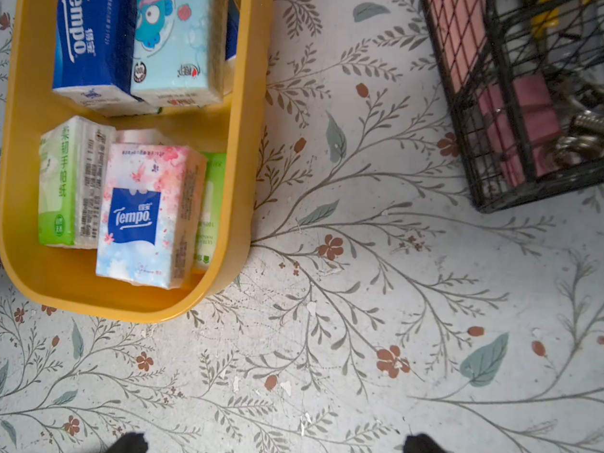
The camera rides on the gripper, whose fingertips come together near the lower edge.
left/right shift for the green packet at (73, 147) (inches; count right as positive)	-4.9
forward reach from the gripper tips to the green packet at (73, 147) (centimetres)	13.9
